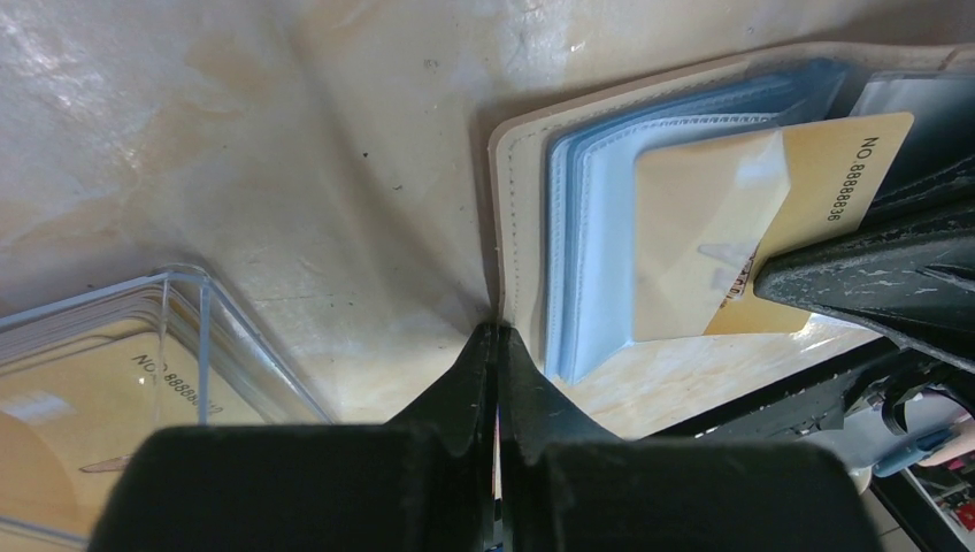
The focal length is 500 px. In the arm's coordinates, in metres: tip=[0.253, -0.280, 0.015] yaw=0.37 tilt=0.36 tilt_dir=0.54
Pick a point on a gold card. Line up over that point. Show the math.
Gold card: at (841, 150)
Where the gripper would land: (493, 334)
Offset right in the picture ≈ 0.070 m
Offset up in the picture ≈ 0.064 m
Picture right, in the arm's axes = (cos(yaw), sin(yaw)) = (cos(0.37), sin(0.37)) = (0.932, 0.362)
Picture up, in the arm's axes = (-sin(yaw), cos(yaw)) = (-0.362, 0.932)
Move = offset right × picture right + offset up × picture up = 0.070 × (0.932, 0.362) + 0.064 × (-0.362, 0.932) = (0.042, 0.085) m
Target = tip + move = (0.253, -0.280) + (0.042, 0.085) = (0.295, -0.195) m
Distance to move = √(0.042² + 0.085²) = 0.095 m
Lined up before the move (within 0.02 m)? 0.095 ≥ 0.02, so no
